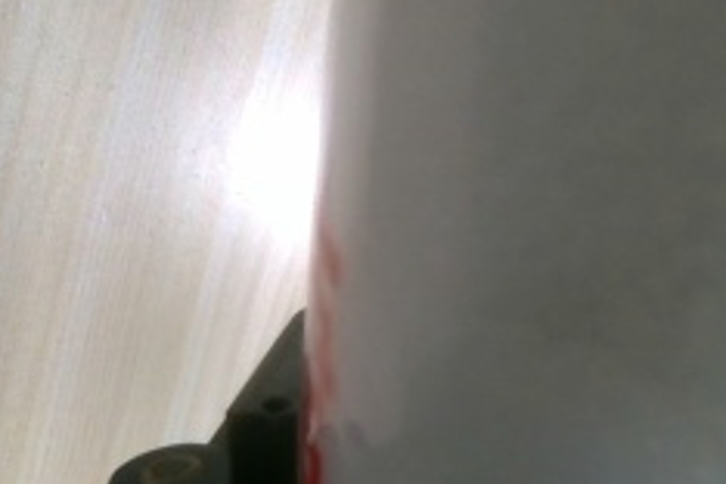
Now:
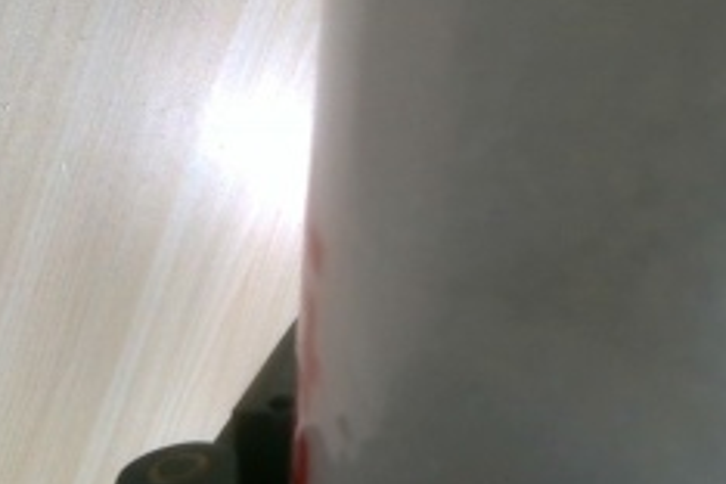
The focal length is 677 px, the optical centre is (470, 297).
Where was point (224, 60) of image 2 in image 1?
[251, 94]
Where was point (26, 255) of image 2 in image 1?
[74, 309]
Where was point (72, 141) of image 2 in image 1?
[110, 190]
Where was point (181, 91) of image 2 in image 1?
[211, 129]
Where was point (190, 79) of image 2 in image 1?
[219, 116]
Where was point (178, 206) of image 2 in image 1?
[217, 244]
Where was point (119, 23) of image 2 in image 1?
[146, 68]
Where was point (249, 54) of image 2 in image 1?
[274, 85]
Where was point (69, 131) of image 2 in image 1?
[106, 181]
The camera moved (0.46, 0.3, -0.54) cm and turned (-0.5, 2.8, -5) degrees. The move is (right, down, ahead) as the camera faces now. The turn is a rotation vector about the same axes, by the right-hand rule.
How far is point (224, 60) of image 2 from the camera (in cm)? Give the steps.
Same point in image 1: (251, 94)
Lens distortion: small
Without the rotation = (251, 94) rotated by (0.5, -2.8, 5) degrees = (233, 64)
Parallax in x = 233 - 224 = 9 px, too small to triangulate
Depth by eye ≈ 22.2 cm
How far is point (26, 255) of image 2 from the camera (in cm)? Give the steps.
Same point in image 1: (74, 309)
Lens distortion: small
Without the rotation = (74, 309) rotated by (0.5, -2.8, 5) degrees = (29, 266)
Parallax in y = 266 - 255 = 11 px
Pixels from centre = 266 - 297 = -31 px
Depth = (focal length × move down - pixels from centre × move ahead) / parallax = (677 × 0.3 - (-31) × (-0.54)) / 11 = (203.1 - 16.74) / 11 = 186.36 / 11 = 16.9 cm
